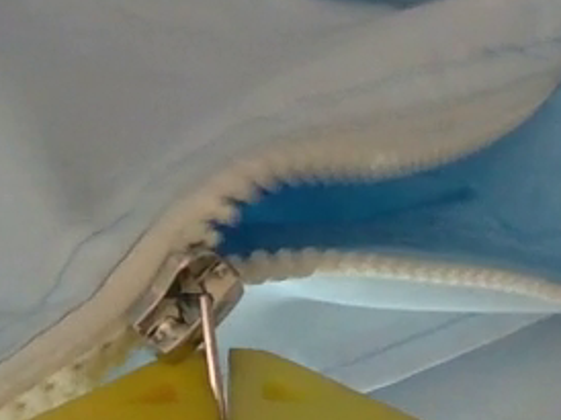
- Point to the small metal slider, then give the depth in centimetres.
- (187, 306), 9.2 cm
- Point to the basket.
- Not found
